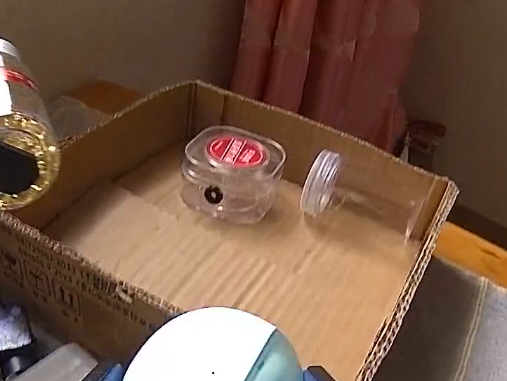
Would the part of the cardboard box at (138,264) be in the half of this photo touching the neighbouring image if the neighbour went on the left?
Yes
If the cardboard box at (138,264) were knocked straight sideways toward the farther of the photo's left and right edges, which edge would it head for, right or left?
Right
